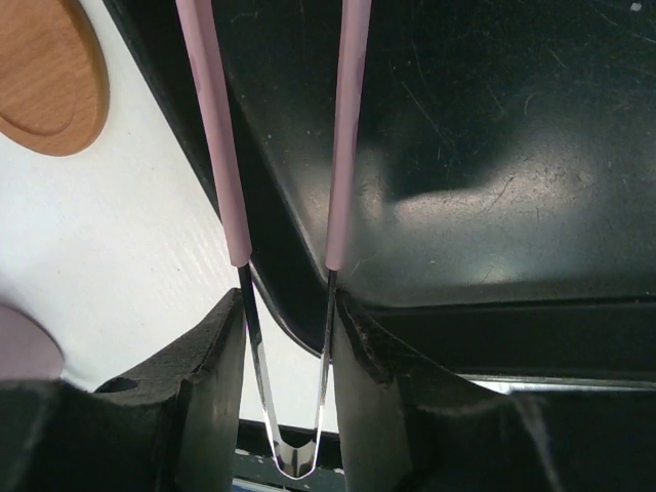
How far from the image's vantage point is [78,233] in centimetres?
23.8

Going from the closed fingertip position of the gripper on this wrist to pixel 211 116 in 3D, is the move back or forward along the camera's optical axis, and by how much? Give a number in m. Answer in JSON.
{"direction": "back", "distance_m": 0.043}

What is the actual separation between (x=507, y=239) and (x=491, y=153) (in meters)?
0.033

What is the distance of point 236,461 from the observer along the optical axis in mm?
343

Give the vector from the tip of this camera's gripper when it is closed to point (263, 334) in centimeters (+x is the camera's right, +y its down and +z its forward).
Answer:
(-2.2, 3.1, 8.7)

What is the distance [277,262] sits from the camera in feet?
0.596

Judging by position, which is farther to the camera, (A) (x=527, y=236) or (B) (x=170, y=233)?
(B) (x=170, y=233)

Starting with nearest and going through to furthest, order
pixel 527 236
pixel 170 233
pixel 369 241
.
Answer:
pixel 527 236 → pixel 369 241 → pixel 170 233

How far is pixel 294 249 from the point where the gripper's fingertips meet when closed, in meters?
0.040

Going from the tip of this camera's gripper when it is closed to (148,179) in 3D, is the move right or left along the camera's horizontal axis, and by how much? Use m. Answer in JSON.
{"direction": "left", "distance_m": 0.069}

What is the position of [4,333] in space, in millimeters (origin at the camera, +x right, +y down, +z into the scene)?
(-240, 65, 307)

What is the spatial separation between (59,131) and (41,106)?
0.013 meters

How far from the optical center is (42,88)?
0.580 feet

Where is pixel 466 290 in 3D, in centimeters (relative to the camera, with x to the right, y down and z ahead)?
(5.3, 1.7, 17.6)

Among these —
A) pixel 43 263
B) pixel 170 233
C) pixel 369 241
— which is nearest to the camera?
pixel 369 241

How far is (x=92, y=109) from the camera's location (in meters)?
0.174

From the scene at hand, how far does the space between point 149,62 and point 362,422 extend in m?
0.122

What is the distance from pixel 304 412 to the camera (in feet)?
0.891

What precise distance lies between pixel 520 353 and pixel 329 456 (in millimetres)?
175

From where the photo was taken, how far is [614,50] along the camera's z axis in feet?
0.382

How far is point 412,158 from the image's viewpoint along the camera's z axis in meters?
0.150

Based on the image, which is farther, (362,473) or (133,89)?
(133,89)

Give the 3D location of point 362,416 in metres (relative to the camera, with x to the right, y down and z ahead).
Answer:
(0.006, 0.031, 0.082)

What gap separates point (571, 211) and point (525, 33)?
2.25 inches

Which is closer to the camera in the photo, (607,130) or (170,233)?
(607,130)

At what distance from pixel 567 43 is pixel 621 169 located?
0.132ft

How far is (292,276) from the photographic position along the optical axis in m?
0.189
